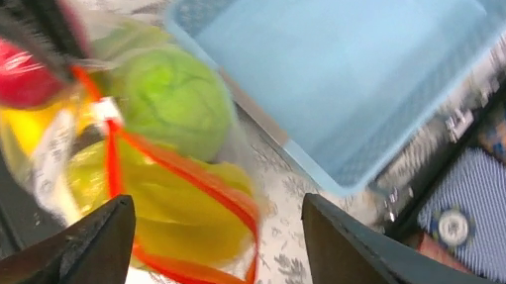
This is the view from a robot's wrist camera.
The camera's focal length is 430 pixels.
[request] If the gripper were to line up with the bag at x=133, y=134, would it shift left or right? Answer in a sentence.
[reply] I'm going with left.
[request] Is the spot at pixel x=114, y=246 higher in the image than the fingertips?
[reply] No.
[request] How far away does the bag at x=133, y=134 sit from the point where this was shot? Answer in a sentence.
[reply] It's about 18.8 centimeters away.
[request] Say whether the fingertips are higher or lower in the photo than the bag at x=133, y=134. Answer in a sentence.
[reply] The fingertips are lower in the photo.
